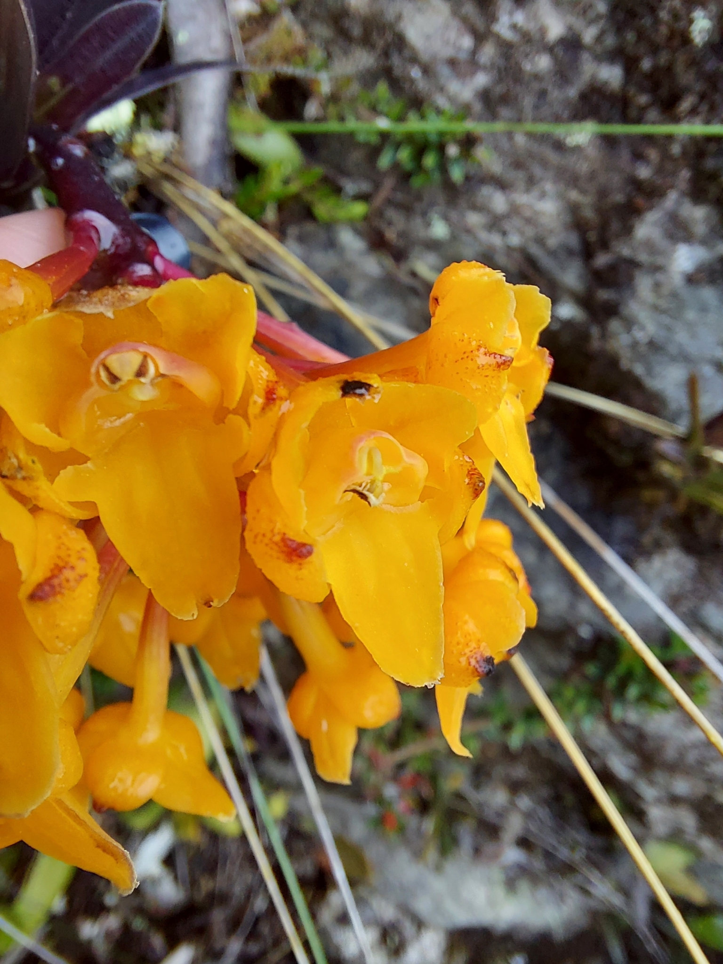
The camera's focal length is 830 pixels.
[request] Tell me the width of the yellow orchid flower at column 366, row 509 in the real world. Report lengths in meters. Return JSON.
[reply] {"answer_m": 0.019}
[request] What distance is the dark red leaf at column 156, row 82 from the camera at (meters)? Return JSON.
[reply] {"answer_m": 0.109}
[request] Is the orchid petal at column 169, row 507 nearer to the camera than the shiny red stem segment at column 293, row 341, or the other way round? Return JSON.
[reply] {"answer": "orchid petal"}
